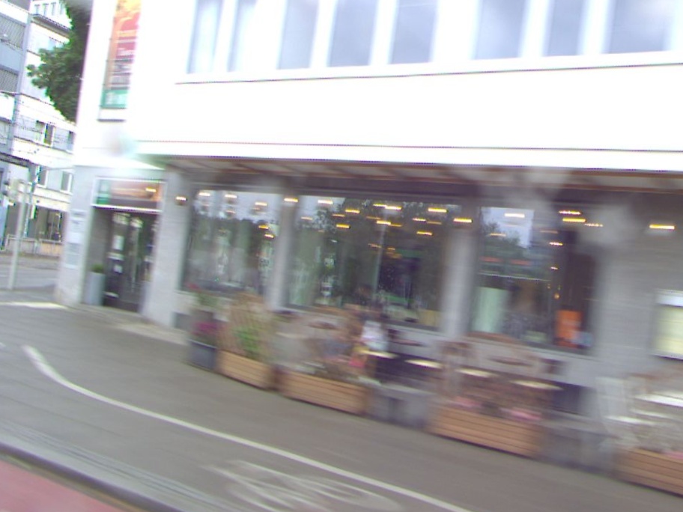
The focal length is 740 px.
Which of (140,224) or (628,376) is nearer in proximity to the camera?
(628,376)

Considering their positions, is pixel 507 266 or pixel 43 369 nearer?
pixel 43 369

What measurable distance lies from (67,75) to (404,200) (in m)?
18.1

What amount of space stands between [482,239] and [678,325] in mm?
3446

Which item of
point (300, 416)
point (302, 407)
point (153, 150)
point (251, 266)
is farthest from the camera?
point (251, 266)

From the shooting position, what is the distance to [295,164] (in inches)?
509

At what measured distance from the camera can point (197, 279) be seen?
16.1 m

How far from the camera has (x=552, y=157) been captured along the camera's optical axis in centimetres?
979

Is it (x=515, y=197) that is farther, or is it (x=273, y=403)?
(x=515, y=197)

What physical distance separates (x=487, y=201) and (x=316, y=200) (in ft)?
13.0

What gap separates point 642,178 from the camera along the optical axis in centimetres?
916

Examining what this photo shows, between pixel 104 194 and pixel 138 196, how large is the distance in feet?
3.79

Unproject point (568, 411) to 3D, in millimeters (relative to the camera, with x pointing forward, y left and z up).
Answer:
(10481, -3346, -2211)

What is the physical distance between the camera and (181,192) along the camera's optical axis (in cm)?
1630

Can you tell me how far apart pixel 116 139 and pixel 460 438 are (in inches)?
491

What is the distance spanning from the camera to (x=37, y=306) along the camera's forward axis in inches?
701

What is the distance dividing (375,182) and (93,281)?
26.0ft

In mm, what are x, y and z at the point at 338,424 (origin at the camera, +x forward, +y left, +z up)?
(8481, 23, -1856)

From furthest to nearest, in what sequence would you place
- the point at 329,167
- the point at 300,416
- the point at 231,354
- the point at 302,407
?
the point at 329,167, the point at 231,354, the point at 302,407, the point at 300,416

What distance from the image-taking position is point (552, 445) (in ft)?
27.4

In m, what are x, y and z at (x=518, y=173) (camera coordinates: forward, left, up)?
(10.28, -2.51, 1.13)

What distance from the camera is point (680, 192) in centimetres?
962

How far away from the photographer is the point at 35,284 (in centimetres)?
2511
